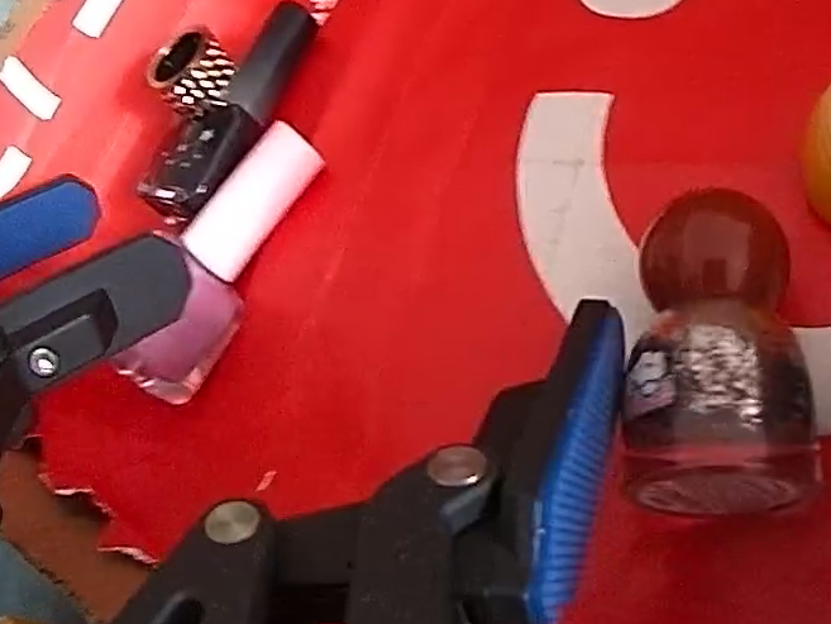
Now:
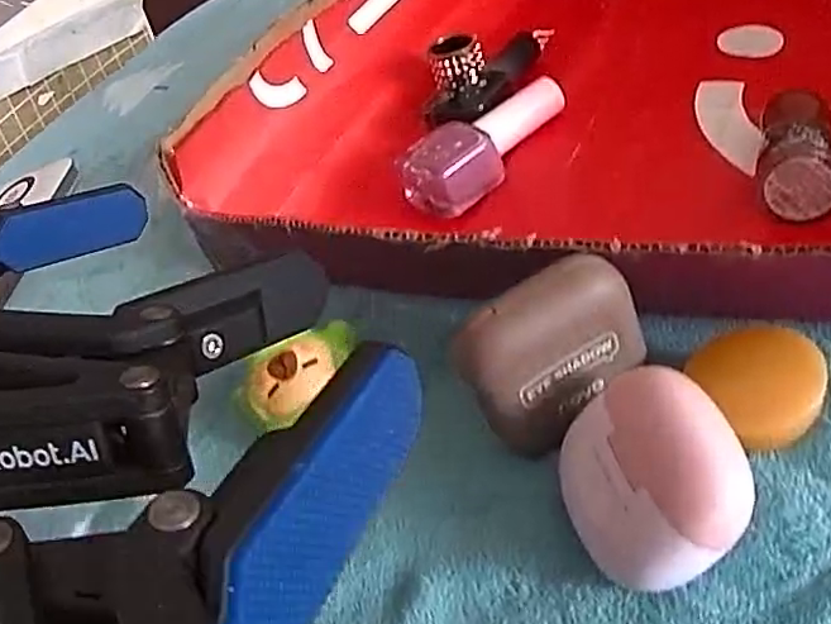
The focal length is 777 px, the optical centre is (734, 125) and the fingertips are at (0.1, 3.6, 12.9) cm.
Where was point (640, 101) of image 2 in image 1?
[436, 144]
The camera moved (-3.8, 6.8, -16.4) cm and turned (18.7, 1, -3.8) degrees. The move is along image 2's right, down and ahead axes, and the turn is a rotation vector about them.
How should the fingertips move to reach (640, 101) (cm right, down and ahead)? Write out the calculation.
Match in image 1: (436, 144)
Lens distortion: small
Without the rotation = (436, 144) rotated by (-18.7, -1, 3.8) degrees = (392, 388)
Disparity in y = 388 − 101 = 287 px
Pixels from centre = 388 − 125 = 263 px
Depth = (focal length × move down − pixels from centre × move ahead) ÷ disparity = (777 × 6.8 − 263 × (-16.4)) ÷ 287 = (5283.6 − (-4313.2)) ÷ 287 = 9596.8 ÷ 287 = 33.4 cm
Right of the camera = (x − centre x) × depth ÷ focal length = (640 − 734) × 33.4 ÷ 777 = -4.0 cm
Down from the camera = (y − centre y) × depth ÷ focal length = (101 − 125) × 33.4 ÷ 777 = -1.0 cm
From the fingertips = (right, down, depth) − fingertips = (-4.0, -1.0, 33.4) − (0.1, 3.6, 12.9) = (-4.1, -4.6, 20.5) cm
Is that point where the fingertips would close? no
